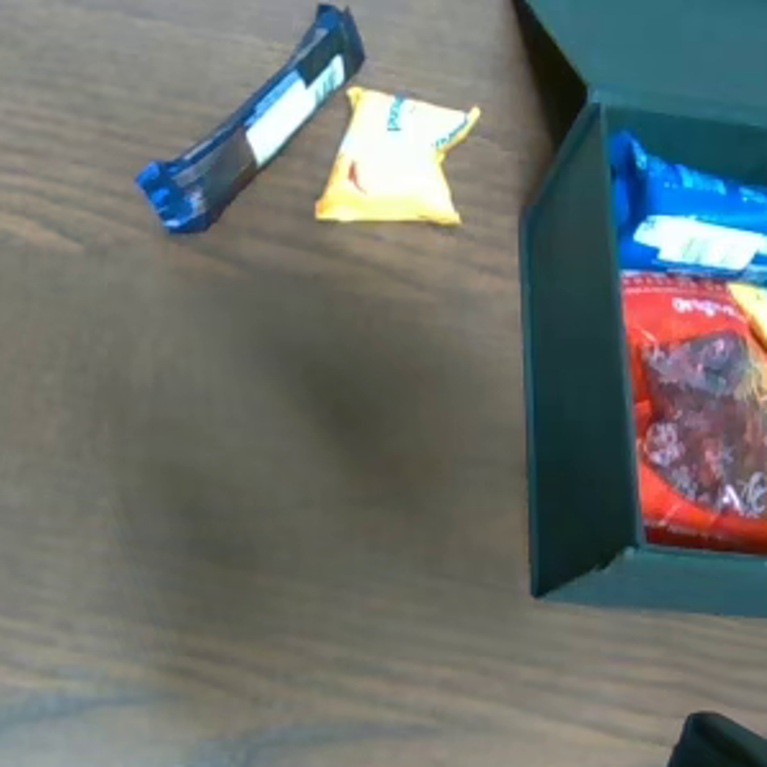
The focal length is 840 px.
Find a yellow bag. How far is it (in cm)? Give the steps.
Pixel: (388, 188)
Endpoints: (387, 218), (407, 102)
Span in the image = sqrt((407 - 387)^2 + (218 - 102)^2) = 118 px
Real span ≈ 5.3 cm
Depth = focal length * real span / span in the image = 840 * 5.3 / 118 = 37.7 cm
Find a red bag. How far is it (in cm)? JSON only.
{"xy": [719, 457], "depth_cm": 31.2}
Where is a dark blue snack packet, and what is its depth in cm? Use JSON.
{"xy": [188, 183], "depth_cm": 35.4}
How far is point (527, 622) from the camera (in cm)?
32.7
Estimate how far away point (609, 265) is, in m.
0.297
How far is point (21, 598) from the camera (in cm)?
31.4
